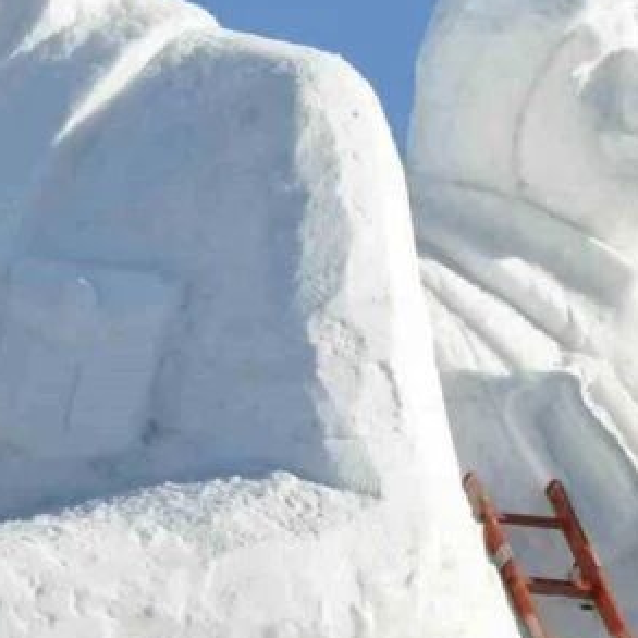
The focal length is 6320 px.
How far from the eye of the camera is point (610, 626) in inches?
637

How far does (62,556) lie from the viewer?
12333mm

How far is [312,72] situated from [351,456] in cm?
131

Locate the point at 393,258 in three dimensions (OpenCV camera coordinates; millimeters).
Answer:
(159, -131, 13617)

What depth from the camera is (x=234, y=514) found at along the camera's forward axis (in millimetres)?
12674

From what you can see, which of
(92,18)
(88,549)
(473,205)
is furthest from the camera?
(473,205)

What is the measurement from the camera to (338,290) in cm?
1336

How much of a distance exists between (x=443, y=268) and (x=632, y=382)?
2.15 ft

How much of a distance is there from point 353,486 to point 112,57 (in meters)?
1.78

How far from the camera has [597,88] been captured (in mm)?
17946

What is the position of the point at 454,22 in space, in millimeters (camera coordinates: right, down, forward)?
(392, -861, 18385)

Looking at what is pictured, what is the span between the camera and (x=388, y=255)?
13.6 metres

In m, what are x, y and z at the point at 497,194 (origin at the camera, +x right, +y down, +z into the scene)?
(0.51, -0.36, 18.13)

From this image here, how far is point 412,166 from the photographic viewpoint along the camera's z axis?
1861cm

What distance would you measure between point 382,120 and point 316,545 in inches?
65.9

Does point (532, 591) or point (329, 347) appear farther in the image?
point (532, 591)

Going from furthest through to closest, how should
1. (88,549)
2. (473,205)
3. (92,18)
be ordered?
1. (473,205)
2. (92,18)
3. (88,549)

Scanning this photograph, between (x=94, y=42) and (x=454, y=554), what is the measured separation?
80.7 inches

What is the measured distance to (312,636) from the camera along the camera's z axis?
12.5 m

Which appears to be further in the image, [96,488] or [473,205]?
[473,205]

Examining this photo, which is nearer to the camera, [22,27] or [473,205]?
[22,27]

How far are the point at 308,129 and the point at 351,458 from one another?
1053mm

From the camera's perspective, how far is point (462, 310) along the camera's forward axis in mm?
17542
